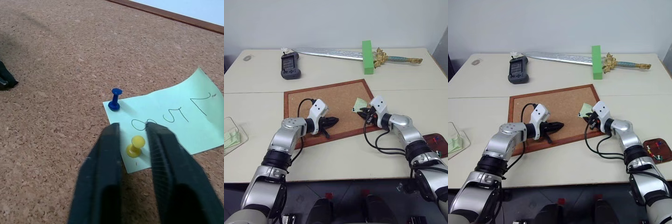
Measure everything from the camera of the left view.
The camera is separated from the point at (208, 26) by 20.9 cm.
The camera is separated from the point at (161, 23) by 21.6 cm.
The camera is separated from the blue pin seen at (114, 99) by 11.4 cm.
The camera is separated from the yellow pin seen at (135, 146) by 8.9 cm.
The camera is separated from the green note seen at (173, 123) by 11.3 cm.
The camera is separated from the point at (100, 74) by 14.5 cm.
